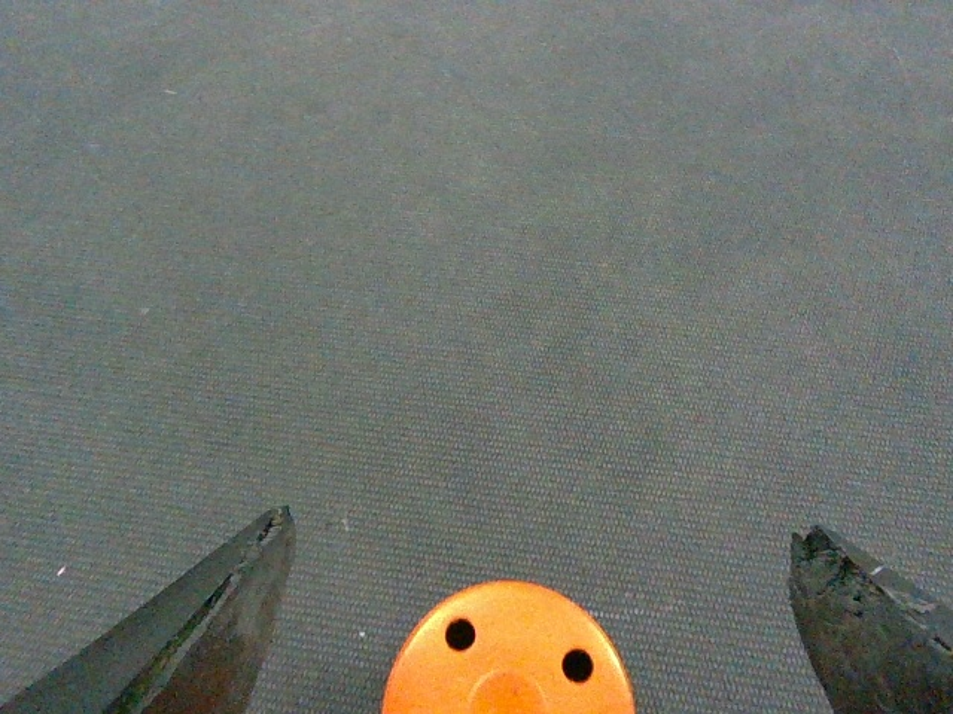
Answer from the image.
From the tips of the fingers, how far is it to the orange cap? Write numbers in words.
three centimetres
